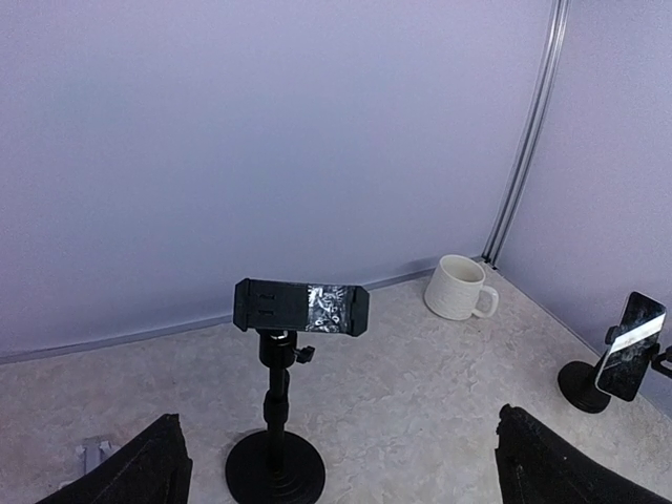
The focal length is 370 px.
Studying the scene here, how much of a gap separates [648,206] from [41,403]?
41.62 inches

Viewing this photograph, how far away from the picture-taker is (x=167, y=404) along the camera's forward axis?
0.417 meters

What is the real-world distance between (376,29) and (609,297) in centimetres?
68.8

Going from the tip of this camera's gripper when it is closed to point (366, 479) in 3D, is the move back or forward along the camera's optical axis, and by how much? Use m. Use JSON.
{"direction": "forward", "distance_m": 0.282}

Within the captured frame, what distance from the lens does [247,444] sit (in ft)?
1.241

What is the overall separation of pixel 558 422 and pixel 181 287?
62.2 centimetres

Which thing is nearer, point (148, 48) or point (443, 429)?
point (148, 48)

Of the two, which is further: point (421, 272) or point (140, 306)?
point (421, 272)

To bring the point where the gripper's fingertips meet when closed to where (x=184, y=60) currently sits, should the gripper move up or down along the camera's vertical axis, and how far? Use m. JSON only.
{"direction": "up", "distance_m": 0.279}

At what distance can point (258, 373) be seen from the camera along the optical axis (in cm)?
49.2

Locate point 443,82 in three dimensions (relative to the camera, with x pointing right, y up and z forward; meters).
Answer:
(0.182, 0.291, 0.572)

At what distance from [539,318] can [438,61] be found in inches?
21.10

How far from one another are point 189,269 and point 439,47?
53.2 cm

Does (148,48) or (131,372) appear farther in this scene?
(131,372)

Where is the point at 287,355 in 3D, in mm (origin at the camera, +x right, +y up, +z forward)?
(-36, -75, 261)

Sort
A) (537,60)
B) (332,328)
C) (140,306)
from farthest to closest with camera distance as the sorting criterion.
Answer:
(537,60), (140,306), (332,328)

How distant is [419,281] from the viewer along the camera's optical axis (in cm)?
74.3

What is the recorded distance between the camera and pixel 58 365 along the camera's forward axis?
1.368 feet

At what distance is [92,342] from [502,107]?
868mm

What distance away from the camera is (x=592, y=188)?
0.644m

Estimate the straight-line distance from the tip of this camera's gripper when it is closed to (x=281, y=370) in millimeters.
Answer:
191

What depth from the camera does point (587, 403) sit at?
0.477 metres

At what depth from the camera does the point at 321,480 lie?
14.09 inches

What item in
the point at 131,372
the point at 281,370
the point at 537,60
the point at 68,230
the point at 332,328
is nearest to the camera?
the point at 332,328

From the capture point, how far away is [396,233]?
27.81 inches

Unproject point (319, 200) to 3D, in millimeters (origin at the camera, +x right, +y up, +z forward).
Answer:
(-27, 83, 581)

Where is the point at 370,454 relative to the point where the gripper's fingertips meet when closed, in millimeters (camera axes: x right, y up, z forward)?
(39, -195, 311)
